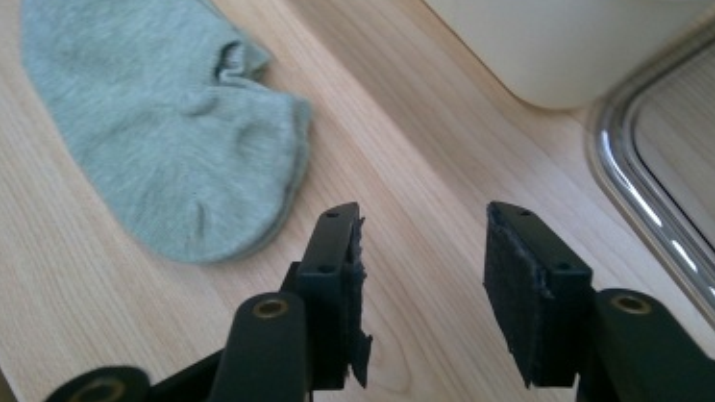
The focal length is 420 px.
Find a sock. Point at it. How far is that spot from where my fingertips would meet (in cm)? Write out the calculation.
Where the fingertips would meet: at (420, 230), depth ≈ 11.2 cm
Sock: at (162, 139), depth ≈ 17.1 cm
Ahead = object depth − fingertip depth = 17.1 − 11.2 = 5.9 cm
Right of the fingertips ≈ -10.1 cm
Down from the fingertips ≈ -3.4 cm
Distance = √(ahead² + right² + down²) = √(5.9² + (-10.1)² + (-3.4)²) = 12.2 cm
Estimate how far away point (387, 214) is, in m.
0.161
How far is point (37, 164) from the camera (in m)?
0.172
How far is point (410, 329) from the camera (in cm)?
15.3
